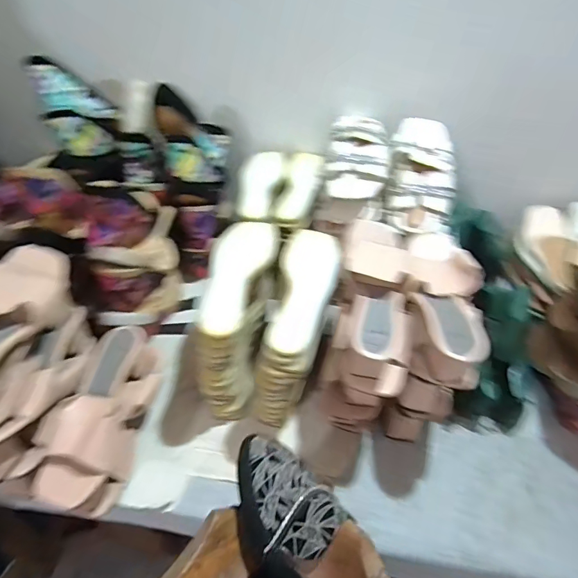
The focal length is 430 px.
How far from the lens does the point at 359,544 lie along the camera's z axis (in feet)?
1.062

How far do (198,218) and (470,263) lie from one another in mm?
496

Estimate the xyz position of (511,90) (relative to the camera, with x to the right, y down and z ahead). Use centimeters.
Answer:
(74.0, -65.9, 141.5)

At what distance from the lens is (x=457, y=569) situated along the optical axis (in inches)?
21.39

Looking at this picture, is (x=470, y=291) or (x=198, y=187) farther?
(x=198, y=187)

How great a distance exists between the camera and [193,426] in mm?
687

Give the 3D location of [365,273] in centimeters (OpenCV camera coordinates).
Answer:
(9.9, -2.0, 55.6)

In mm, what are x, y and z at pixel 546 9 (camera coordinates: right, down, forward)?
(797, -867, 1319)

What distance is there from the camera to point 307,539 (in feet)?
1.124

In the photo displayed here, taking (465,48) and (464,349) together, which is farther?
(465,48)

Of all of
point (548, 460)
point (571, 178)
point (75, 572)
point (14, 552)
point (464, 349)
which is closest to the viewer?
point (464, 349)

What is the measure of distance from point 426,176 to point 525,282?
13.06 inches

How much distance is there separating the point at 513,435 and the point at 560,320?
0.216 m

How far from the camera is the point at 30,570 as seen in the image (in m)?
1.117

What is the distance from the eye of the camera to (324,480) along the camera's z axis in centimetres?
62.2

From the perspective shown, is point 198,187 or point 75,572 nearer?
point 198,187

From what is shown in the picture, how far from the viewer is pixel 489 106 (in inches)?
59.26

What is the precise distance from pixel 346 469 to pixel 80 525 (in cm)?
97.7

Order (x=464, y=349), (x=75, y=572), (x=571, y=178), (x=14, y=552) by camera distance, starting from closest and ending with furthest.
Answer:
(x=464, y=349)
(x=14, y=552)
(x=75, y=572)
(x=571, y=178)

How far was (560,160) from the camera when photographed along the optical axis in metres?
1.432

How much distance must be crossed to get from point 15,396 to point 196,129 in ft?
1.789

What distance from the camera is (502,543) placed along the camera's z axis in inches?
23.01

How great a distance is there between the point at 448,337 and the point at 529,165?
1.246 metres
